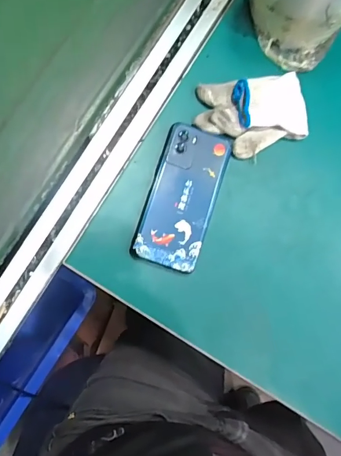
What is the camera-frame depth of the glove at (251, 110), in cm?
46.9
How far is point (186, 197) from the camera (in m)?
0.46
